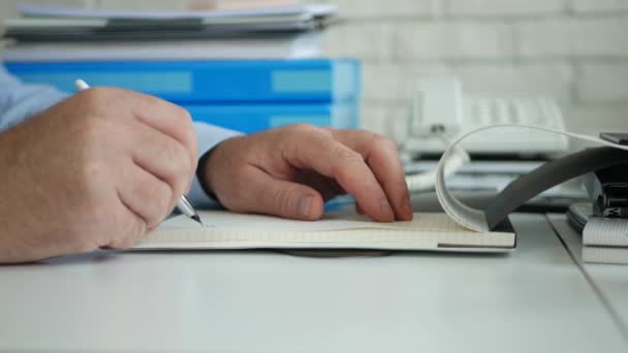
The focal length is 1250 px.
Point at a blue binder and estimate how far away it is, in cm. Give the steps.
Position in the image: (207, 77)
Endpoints: (5, 65), (358, 84)
Size in the image = sqrt((358 - 5)^2 + (84 - 65)^2) = 354 px
True size: about 32.4 cm
Depth = focal length * true size / size in the image = 1250 * 32.4 / 354 = 114.4 cm
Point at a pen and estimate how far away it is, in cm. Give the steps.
Position in the image: (183, 199)
Endpoints: (76, 79), (201, 224)
Size in the image = sqrt((201 - 76)^2 + (224 - 79)^2) = 191 px
True size: about 11.8 cm
Depth = focal length * true size / size in the image = 1250 * 11.8 / 191 = 77.2 cm
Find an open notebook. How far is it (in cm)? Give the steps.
Position in the image: (321, 232)
Endpoints: (151, 232), (513, 235)
Size in the image = sqrt((513 - 151)^2 + (235 - 232)^2) = 362 px
True size: about 21.6 cm
Depth = focal length * true size / size in the image = 1250 * 21.6 / 362 = 74.6 cm
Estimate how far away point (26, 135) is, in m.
0.701
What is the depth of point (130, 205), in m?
0.707
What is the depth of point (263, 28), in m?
1.116
